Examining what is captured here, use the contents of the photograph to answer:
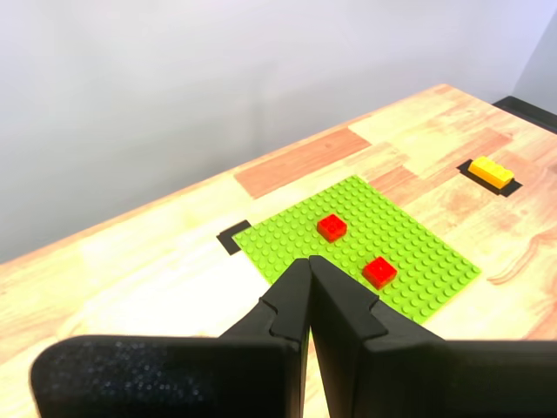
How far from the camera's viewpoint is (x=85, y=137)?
3.130 feet

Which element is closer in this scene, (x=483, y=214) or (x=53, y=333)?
(x=53, y=333)

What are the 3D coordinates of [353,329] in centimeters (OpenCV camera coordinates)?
(1.4, 2.2, 6.2)

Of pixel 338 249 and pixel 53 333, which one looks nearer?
pixel 53 333

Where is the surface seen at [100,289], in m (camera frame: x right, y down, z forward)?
(-0.232, 0.108, 0.450)

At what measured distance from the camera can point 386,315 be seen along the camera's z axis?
6.6 cm

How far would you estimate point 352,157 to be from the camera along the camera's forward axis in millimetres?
661

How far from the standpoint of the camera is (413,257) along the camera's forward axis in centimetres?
49.1

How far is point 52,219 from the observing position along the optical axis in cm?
103.8

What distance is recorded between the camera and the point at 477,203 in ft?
1.884

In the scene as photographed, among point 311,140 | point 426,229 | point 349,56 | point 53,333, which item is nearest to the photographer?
point 53,333

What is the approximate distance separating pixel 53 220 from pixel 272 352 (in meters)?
1.217

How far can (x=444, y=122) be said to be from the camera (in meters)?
0.759

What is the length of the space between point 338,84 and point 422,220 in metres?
1.023

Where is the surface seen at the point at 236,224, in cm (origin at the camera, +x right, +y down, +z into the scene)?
(-6.2, 2.5, 53.4)

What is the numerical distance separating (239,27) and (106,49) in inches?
15.39

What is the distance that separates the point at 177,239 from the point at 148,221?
0.063 metres

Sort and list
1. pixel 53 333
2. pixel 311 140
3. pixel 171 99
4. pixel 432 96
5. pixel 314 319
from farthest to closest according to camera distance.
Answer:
pixel 171 99
pixel 432 96
pixel 311 140
pixel 53 333
pixel 314 319

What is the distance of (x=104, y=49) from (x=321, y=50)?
0.751 meters

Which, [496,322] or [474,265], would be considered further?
[474,265]

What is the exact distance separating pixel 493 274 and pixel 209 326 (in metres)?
0.390

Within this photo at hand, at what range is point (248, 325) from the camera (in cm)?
6.2

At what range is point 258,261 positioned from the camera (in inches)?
19.02
